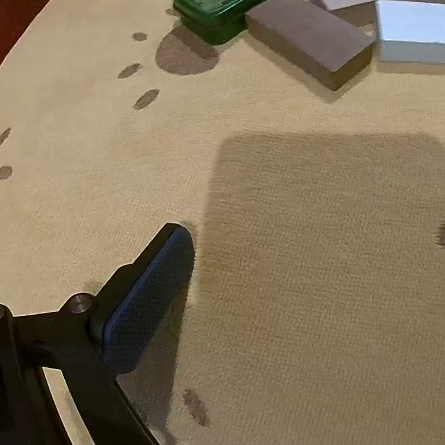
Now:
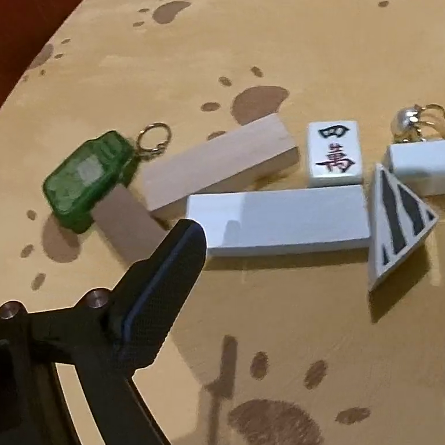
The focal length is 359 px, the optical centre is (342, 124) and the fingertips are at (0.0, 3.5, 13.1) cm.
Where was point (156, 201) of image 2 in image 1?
[337, 3]
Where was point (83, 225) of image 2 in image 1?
[228, 32]
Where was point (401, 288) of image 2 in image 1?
out of view
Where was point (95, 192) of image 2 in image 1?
out of view
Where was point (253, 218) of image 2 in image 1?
out of view
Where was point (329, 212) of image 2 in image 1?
out of view
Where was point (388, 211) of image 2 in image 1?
out of view
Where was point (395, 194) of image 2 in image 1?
out of view
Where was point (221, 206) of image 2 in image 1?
[413, 11]
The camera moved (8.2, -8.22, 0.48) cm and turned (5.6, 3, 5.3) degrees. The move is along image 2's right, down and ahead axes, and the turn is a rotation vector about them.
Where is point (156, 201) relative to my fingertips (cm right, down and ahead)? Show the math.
Same point in image 1: (337, 3)
Lens distortion: too large to triangulate
Depth by eye ≈ 16.8 cm
Right of the camera ≈ -9.8 cm
Down from the camera ≈ 4.1 cm
From the fingertips = (right, down, depth) − fingertips = (-9.8, 4.1, 16.8) − (0.0, 3.5, 13.1) = (-9.8, 0.6, 3.7) cm
Between the fingers? no
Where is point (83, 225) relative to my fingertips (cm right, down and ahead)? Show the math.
Same point in image 1: (228, 32)
Lens distortion: too large to triangulate
Depth by eye ≈ 16.1 cm
Right of the camera ≈ -14.9 cm
Down from the camera ≈ 5.8 cm
From the fingertips = (right, down, depth) − fingertips = (-14.9, 5.8, 16.1) − (0.0, 3.5, 13.1) = (-14.9, 2.3, 3.0) cm
Between the fingers? no
